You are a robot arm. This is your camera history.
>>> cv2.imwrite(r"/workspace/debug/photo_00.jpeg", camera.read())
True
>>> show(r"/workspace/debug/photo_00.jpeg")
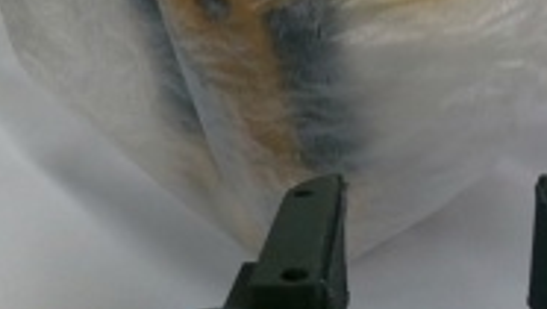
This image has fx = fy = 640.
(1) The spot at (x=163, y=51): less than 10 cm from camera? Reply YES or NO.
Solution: NO
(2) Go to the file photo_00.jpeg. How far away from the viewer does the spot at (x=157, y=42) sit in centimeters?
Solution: Depth: 24.5 cm.
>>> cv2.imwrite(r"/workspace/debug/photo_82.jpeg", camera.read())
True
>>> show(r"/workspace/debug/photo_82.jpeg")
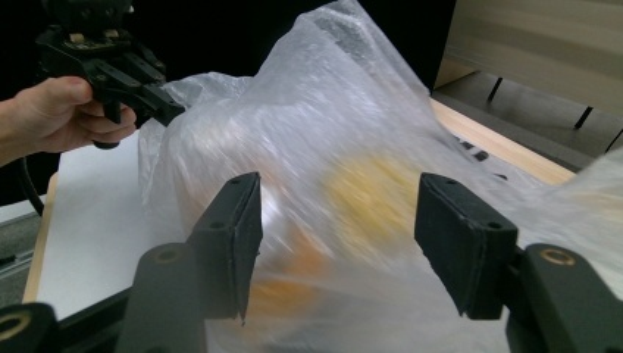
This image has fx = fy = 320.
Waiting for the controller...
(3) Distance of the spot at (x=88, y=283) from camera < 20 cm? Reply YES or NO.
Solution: NO
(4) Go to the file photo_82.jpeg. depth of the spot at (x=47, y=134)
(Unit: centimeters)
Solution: 28.9 cm.
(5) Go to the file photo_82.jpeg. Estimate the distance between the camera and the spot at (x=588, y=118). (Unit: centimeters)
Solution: The camera is 153.5 cm from the spot at (x=588, y=118).
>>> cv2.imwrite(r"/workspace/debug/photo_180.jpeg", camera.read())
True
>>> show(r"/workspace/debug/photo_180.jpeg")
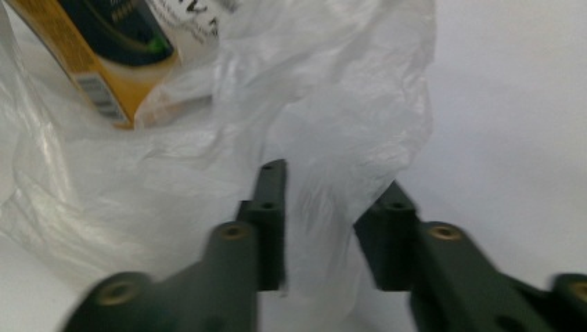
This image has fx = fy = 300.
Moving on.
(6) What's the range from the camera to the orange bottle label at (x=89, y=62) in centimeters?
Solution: Estimated at 13.8 cm.
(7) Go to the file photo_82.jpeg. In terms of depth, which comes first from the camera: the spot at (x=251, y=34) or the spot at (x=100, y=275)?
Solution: The spot at (x=100, y=275) is nearer the lens.
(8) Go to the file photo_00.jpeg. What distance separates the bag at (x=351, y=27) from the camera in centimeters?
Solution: 18.0 cm, roughly.
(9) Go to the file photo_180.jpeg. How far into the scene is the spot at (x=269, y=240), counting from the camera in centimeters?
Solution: Depth: 7.3 cm.
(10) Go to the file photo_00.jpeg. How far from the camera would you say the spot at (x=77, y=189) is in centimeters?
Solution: It's roughly 32.1 cm from the lens.
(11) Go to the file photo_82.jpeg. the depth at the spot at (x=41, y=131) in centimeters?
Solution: 28.3 cm or so.
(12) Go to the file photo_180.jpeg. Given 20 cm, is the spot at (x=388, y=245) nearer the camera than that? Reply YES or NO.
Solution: YES
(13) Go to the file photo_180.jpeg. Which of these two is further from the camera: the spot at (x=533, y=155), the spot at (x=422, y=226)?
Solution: Farther: the spot at (x=533, y=155)
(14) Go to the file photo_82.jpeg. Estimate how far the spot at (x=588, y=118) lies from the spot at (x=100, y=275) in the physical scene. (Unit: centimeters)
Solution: They're about 201.1 cm apart.
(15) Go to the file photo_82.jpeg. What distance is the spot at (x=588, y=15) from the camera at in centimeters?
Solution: The spot at (x=588, y=15) sits about 112.4 cm away.
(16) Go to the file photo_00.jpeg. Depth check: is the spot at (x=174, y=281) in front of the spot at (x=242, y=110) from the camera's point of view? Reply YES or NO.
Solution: NO
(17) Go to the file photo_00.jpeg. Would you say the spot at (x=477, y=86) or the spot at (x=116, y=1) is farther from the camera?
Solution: The spot at (x=116, y=1) sits farther back.
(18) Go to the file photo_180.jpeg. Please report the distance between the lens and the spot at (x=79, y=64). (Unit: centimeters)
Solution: The spot at (x=79, y=64) sits about 13.8 cm away.
